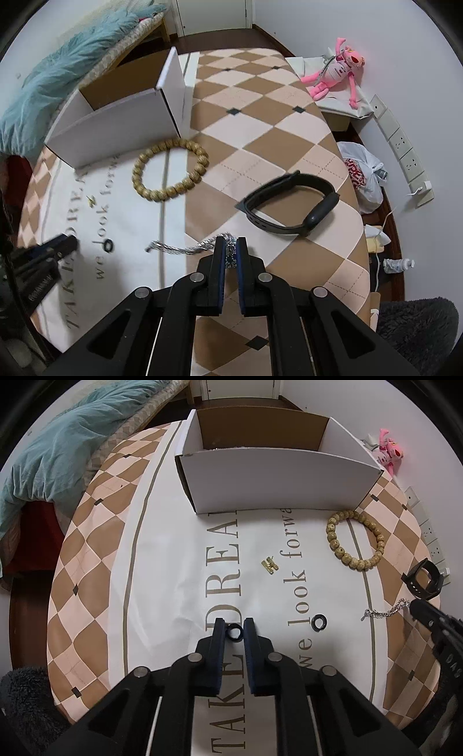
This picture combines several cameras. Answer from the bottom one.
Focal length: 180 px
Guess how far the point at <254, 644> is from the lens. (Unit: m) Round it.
It's 0.09 m away.
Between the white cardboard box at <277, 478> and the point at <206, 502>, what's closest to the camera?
The white cardboard box at <277, 478> sits closer.
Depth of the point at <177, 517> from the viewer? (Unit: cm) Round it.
About 16 cm from the camera.
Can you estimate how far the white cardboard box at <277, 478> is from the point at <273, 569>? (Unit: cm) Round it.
8 cm
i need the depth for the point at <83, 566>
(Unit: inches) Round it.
6 in from the camera.
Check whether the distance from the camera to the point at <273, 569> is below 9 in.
yes
